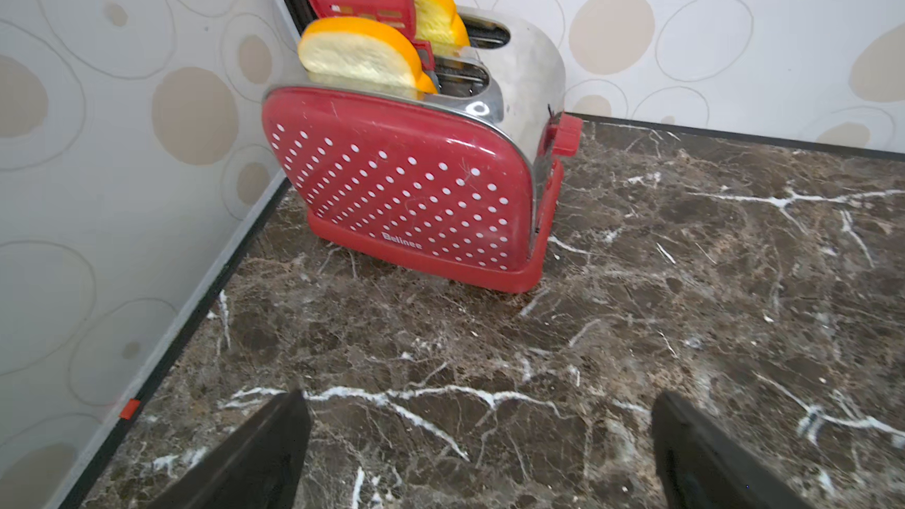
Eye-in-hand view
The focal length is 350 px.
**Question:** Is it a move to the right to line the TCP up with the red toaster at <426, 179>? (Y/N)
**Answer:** N

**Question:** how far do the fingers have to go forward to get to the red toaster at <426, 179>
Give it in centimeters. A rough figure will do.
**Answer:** 19 centimeters

